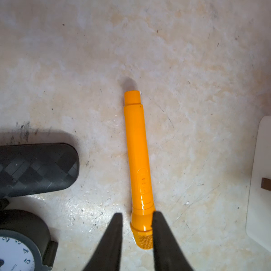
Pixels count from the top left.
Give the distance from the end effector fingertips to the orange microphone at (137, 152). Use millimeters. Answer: Around 139 millimeters, I'd say.
